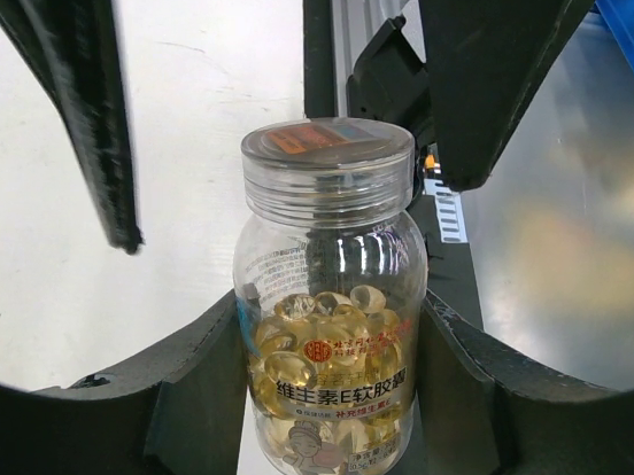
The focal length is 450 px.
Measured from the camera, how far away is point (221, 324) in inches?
4.30

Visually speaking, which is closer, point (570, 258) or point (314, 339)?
point (314, 339)

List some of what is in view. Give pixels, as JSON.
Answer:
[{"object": "small clear pill bottle", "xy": [331, 308]}]

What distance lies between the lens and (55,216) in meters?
0.389

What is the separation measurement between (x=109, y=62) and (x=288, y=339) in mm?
69

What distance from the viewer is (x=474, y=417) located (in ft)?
0.250

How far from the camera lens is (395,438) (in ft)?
0.417

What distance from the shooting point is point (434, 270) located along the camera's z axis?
428mm

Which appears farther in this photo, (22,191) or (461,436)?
(22,191)

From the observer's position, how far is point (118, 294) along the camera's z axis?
372 mm

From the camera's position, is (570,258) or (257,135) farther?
(570,258)

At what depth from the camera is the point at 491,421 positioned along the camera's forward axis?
0.067m

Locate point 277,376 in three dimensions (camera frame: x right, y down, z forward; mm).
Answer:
(-10, 35, 114)

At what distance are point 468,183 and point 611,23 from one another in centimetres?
70.1

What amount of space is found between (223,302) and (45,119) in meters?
0.391

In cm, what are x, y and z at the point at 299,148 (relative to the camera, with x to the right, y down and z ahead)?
(-0.4, -1.9, 9.8)

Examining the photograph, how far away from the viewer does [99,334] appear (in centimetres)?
35.7

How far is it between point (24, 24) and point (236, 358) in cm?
8.3
